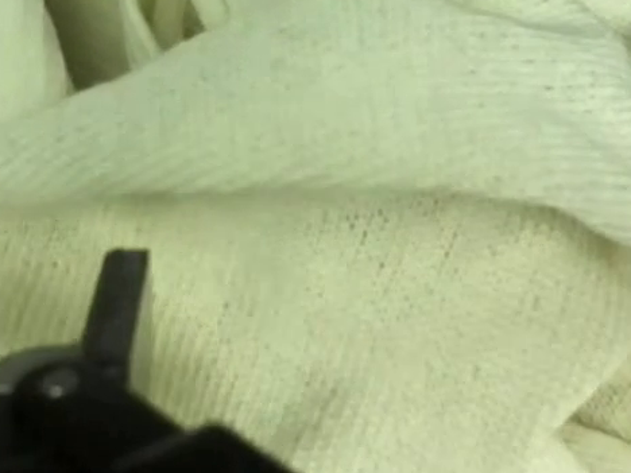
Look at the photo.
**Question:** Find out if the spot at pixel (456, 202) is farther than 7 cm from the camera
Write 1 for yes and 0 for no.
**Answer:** 1

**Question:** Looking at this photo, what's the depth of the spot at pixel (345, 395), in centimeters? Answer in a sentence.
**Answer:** From the viewpoint of this photo, the spot at pixel (345, 395) is 17.6 cm away.

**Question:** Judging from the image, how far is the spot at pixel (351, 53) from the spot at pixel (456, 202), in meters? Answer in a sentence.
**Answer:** A string stretched from the spot at pixel (351, 53) to the spot at pixel (456, 202) would measure 0.032 m.

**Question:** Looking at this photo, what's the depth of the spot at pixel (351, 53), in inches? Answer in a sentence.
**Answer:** The spot at pixel (351, 53) appears at a camera distance of 6.4 in.

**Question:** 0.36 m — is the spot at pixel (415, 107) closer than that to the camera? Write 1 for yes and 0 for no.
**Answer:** 1

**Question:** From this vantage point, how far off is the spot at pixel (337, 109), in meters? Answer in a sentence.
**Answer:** From the lens, the spot at pixel (337, 109) is about 0.163 m away.

